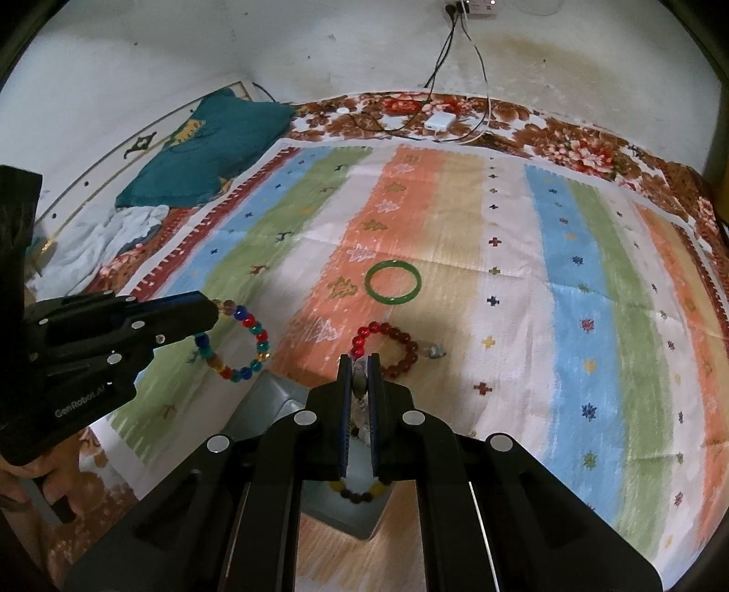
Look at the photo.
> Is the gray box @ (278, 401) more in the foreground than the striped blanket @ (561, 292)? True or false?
true
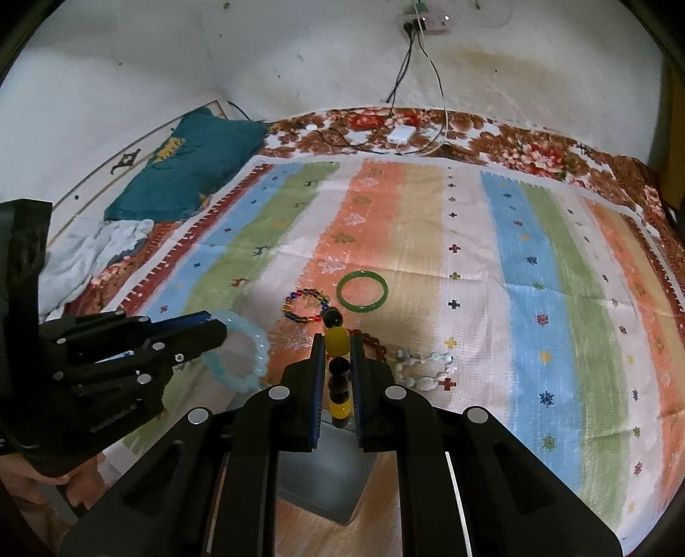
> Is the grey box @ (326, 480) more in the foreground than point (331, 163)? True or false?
true
